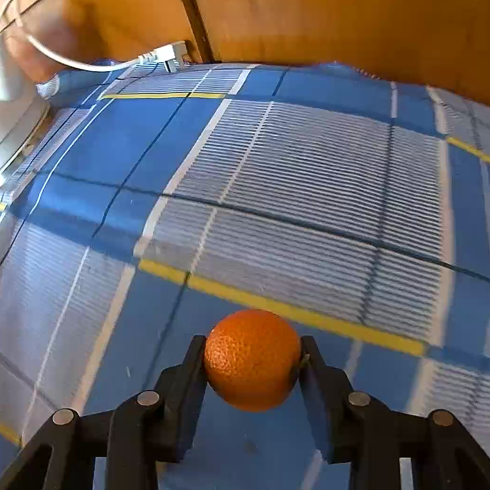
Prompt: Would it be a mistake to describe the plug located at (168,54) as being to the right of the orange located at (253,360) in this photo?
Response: yes

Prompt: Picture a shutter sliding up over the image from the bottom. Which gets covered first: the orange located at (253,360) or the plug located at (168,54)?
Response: the orange

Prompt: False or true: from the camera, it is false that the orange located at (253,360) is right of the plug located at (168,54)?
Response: false

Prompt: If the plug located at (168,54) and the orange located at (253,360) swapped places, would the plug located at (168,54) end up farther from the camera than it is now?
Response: no

